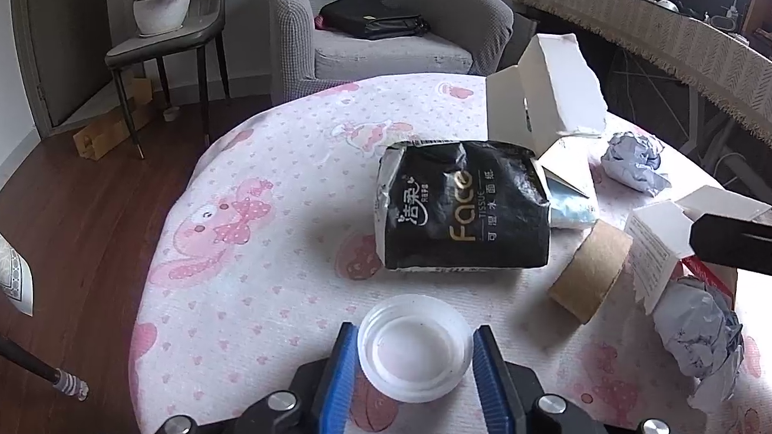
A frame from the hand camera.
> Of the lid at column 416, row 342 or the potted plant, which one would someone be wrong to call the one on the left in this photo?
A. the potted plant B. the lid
B.
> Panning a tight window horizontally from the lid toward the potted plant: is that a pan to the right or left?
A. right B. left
B.
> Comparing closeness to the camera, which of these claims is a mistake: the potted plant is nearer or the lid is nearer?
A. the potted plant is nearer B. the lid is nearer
A.
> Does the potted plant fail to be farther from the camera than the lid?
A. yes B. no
B.
